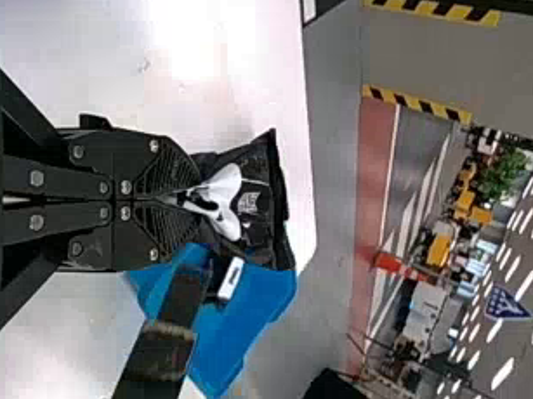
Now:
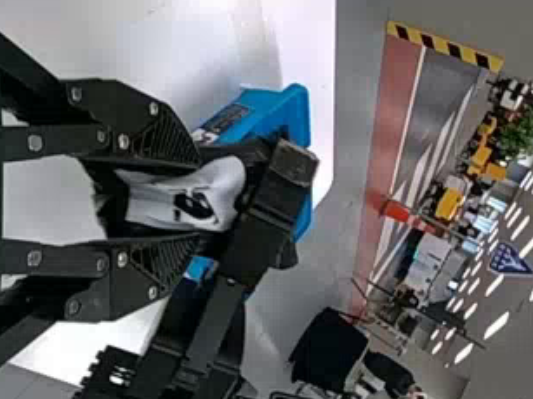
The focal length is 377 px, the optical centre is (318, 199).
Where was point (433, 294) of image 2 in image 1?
[434, 344]
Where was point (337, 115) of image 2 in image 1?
[321, 173]
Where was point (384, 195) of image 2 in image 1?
[374, 246]
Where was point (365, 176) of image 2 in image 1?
[353, 228]
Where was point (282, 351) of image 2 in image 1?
out of view
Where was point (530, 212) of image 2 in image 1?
[520, 252]
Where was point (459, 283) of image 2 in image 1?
[459, 331]
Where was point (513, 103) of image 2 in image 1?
[489, 148]
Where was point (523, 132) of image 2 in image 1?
[503, 174]
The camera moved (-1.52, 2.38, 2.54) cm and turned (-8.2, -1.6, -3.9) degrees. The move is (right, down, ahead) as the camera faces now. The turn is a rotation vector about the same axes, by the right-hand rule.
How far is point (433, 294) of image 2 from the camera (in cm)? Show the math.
Match in image 1: (434, 344)
Lens distortion: small
Corrected for the turn = (434, 344) rotated by (8.2, 1.6, 3.9) degrees = (432, 293)
Disparity in x = 432 - 433 = -1 px, too small to triangulate
Depth by eye ≈ 805.1 cm
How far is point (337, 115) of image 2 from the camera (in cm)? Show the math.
Match in image 1: (321, 173)
Lens distortion: small
Corrected for the turn = (321, 173) rotated by (8.2, 1.6, 3.9) degrees = (335, 119)
Disparity in y = 119 - 115 = 4 px, too small to triangulate
Depth by eye ≈ 262.5 cm
